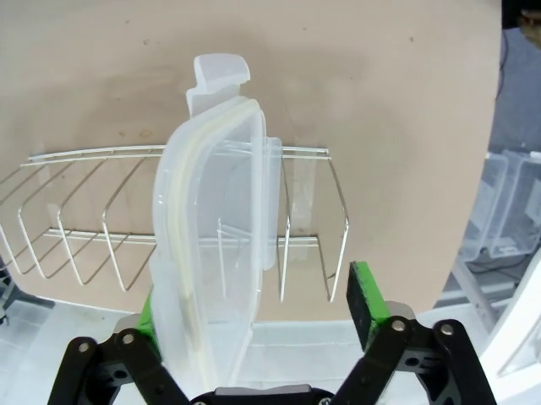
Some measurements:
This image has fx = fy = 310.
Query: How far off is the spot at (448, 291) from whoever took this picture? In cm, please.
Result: About 157.0 cm
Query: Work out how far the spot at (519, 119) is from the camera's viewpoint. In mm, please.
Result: About 1030 mm
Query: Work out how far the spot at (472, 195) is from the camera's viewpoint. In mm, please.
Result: About 260 mm
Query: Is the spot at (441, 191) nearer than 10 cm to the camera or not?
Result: Nope
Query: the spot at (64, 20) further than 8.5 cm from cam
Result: Yep
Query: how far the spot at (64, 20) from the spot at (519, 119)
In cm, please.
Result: About 156.4 cm
